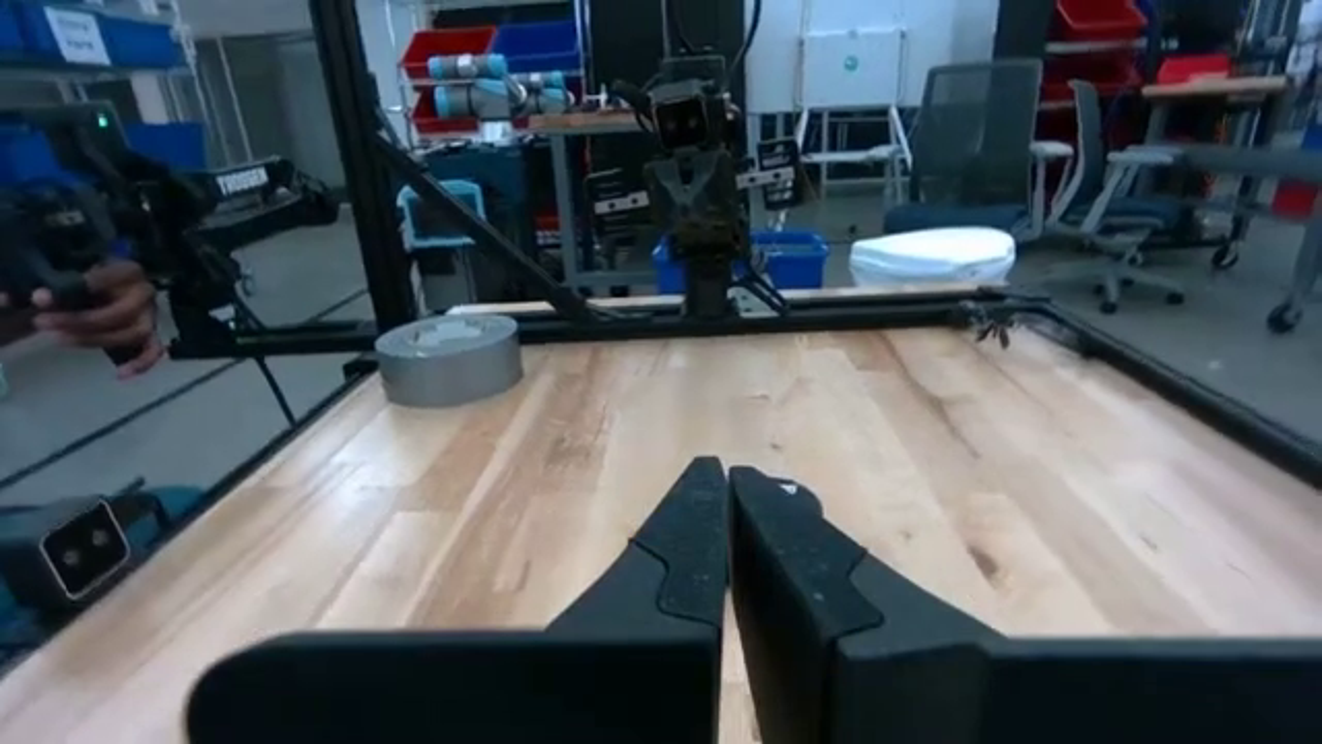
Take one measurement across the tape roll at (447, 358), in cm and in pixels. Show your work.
True span ~ 12.4 cm
Edges: (381, 371), (518, 350)
Span in the image = sqrt((518 - 381)**2 + (371 - 350)**2) = 139 px
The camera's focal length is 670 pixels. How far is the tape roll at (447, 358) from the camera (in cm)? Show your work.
Depth = focal length * true span / span in the image = 670 * 12.4 / 139 = 59.8 cm
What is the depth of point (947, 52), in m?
4.38
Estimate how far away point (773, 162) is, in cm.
59.0
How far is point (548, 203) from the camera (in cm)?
269.8
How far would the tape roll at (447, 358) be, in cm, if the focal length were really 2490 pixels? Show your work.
Depth = focal length * true span / span in the image = 2490 * 12.4 / 139 = 222.1 cm
